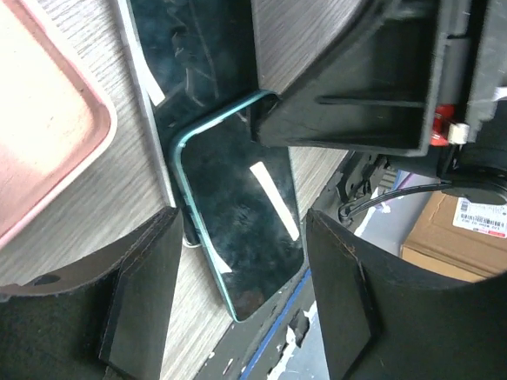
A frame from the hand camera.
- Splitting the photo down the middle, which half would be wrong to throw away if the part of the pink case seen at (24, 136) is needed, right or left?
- Left.
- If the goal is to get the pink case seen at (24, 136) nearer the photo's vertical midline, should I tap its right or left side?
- Left.
